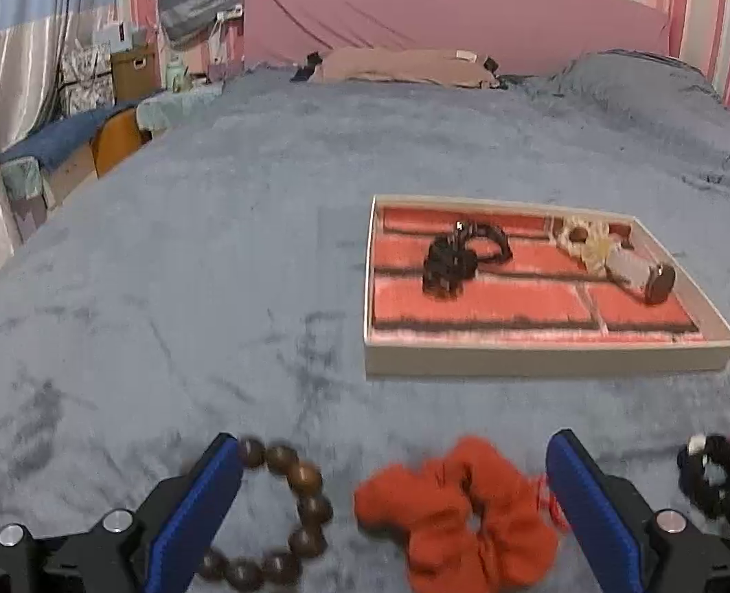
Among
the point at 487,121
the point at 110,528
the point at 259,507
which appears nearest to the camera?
the point at 110,528

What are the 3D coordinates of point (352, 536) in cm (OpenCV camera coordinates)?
(-0.8, 12.7, 20.0)

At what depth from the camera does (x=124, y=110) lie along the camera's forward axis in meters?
1.53

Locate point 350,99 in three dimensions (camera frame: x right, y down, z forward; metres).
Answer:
(-0.044, -0.523, 1.043)

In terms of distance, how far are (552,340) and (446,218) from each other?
0.20 metres

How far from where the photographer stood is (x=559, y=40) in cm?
147.1

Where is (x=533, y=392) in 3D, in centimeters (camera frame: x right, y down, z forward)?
(11.9, 6.7, 27.6)

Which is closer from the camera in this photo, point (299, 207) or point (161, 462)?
point (161, 462)

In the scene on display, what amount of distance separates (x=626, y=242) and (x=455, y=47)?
1.48 meters

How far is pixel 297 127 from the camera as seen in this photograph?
83.1cm

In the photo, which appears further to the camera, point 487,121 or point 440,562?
point 487,121

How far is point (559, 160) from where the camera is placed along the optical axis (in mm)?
706

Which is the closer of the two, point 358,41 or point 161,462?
point 161,462

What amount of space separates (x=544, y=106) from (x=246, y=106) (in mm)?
886

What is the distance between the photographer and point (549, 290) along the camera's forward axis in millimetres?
377

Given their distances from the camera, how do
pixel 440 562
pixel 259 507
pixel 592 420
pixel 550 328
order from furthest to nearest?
1. pixel 550 328
2. pixel 592 420
3. pixel 259 507
4. pixel 440 562

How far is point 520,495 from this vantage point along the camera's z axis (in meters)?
0.19

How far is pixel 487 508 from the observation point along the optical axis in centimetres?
18.5

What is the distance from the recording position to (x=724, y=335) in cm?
28.4

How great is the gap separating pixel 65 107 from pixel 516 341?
6.668ft

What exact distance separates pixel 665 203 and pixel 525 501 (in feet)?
2.16

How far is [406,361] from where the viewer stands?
11.06 inches

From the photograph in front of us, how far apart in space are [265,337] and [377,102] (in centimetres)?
88.6
